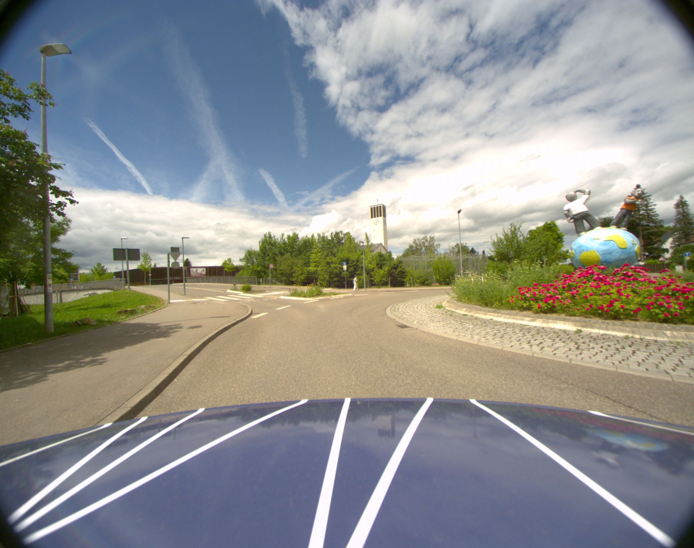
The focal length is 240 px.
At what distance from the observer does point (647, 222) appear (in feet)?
234

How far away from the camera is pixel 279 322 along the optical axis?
952 cm

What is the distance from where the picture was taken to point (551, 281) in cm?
844

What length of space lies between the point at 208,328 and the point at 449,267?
83.7 feet

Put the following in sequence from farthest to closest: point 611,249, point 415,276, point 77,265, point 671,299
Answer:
point 415,276, point 77,265, point 611,249, point 671,299

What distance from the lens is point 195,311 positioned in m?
12.4

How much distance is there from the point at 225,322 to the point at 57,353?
13.7ft

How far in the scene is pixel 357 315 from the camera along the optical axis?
10664 mm

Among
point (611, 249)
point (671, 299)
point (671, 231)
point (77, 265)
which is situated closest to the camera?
point (671, 299)

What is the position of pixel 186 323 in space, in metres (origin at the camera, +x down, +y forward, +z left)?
(1.74, 8.98, 5.97)

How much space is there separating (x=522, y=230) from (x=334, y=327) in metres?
25.7

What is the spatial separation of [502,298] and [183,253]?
23.2 m

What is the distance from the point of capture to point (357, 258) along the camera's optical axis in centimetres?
2961

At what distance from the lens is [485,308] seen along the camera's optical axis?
344 inches

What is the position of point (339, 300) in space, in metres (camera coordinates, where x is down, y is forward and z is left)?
(1.60, 16.47, 0.62)

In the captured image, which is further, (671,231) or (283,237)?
(671,231)

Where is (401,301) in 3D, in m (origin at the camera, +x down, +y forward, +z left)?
(1.52, 14.92, -3.26)

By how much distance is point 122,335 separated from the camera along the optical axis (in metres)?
7.28

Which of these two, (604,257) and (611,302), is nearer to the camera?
(611,302)

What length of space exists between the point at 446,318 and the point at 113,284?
157 ft

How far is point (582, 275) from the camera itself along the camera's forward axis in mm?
8419

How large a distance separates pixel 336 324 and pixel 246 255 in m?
36.5

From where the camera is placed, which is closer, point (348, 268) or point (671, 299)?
point (671, 299)
